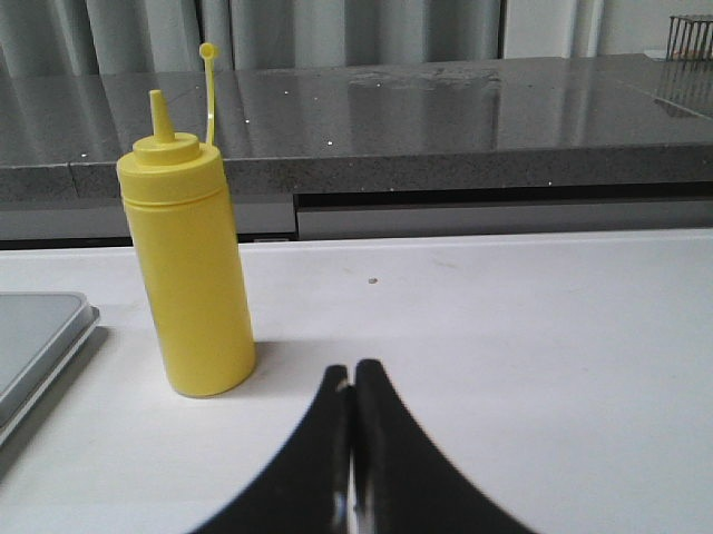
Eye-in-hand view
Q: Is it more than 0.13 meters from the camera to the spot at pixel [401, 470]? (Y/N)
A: N
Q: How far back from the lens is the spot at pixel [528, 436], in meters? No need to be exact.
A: 0.32 meters
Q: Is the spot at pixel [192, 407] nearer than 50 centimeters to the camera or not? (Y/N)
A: Y
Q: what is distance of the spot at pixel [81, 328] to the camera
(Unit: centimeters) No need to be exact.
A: 41 centimeters
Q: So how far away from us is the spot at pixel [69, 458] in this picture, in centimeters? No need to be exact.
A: 33 centimeters
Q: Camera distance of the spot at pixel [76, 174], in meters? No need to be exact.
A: 0.55 meters
